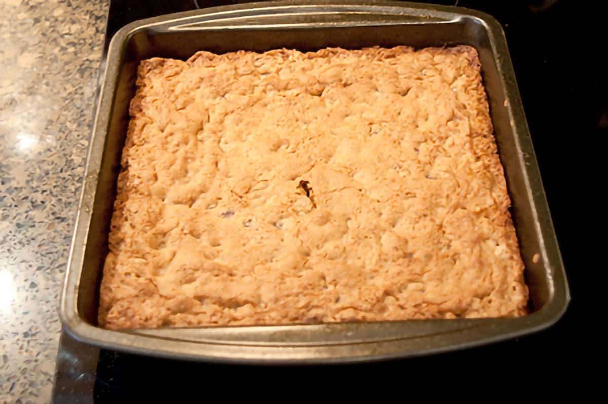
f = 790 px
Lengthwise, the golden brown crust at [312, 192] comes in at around twenty-one centimetres.
